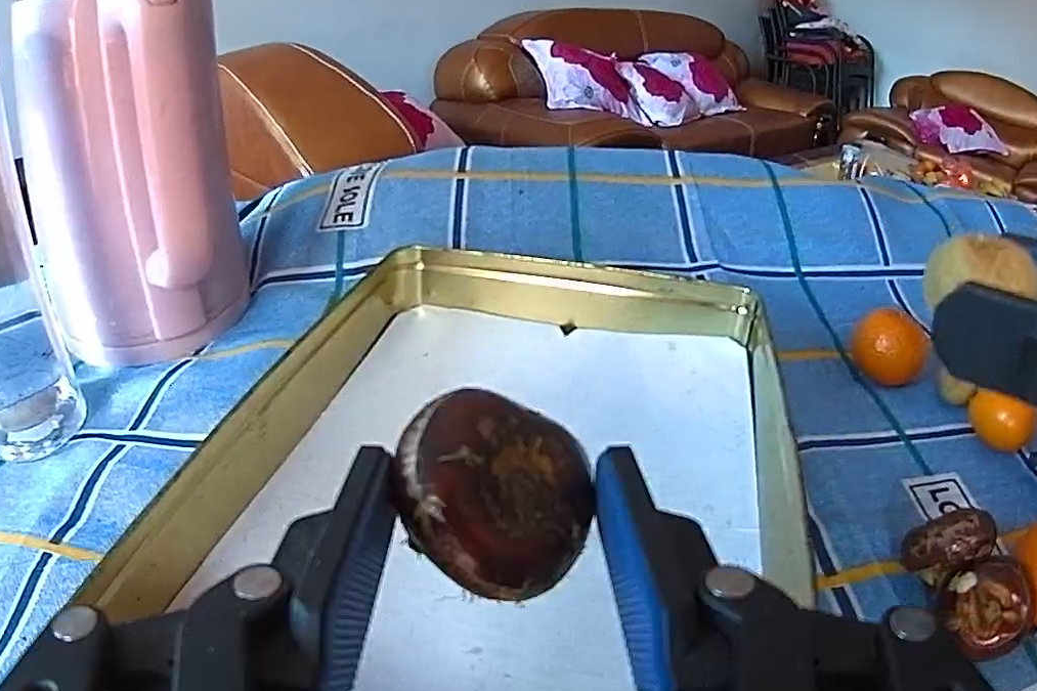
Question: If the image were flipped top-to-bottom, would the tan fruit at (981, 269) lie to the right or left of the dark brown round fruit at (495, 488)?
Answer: right

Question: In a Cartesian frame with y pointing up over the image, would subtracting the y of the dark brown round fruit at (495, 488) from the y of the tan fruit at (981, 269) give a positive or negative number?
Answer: positive

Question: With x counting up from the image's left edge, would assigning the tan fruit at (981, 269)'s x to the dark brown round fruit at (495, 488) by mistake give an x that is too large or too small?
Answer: too large

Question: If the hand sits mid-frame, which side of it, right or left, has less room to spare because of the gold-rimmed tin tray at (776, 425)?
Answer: right

